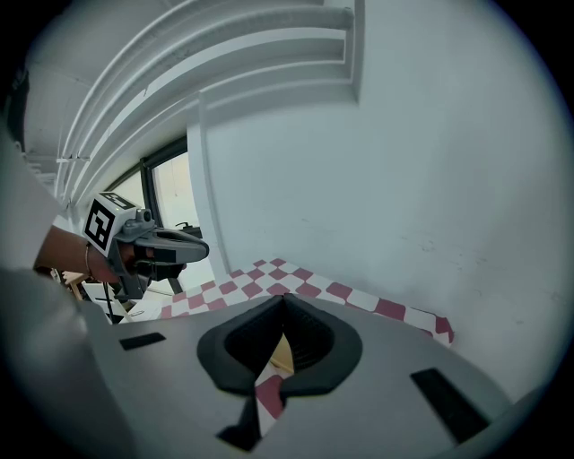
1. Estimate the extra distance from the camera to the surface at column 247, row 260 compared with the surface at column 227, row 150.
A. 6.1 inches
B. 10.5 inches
A
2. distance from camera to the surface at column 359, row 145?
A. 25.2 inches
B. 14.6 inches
A
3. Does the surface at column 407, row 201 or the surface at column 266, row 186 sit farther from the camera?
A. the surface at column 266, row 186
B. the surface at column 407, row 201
A
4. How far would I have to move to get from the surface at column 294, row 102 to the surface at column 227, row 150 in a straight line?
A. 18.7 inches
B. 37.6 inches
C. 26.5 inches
A
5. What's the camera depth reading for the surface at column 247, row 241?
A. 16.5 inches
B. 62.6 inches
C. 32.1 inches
C
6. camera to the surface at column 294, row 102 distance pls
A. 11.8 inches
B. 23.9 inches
B
